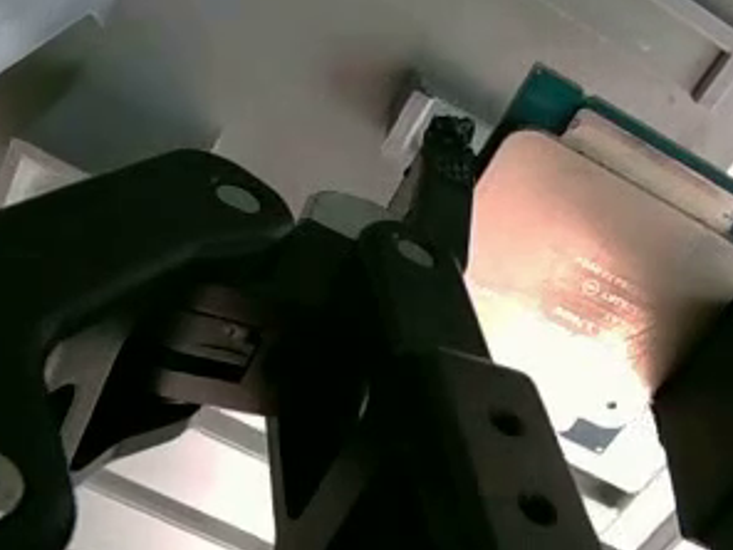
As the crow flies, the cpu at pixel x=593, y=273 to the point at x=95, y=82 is 6 inches.
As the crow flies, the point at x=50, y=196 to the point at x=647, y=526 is 10 inches.
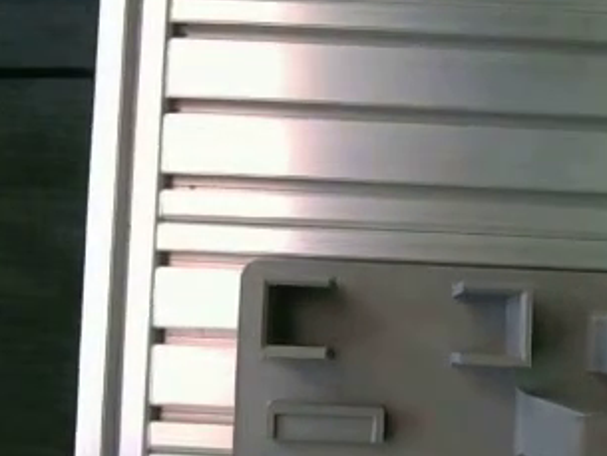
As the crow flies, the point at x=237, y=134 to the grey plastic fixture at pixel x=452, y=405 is 7 inches.
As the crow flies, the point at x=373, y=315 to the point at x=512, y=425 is 4 inches.
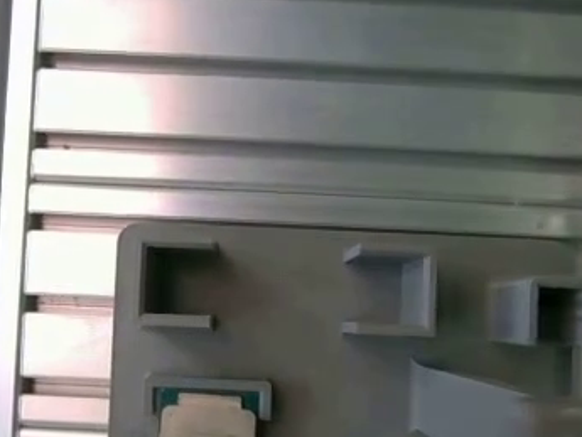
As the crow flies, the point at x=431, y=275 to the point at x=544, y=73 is 5 inches.
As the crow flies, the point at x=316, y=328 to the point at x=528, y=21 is 7 inches.
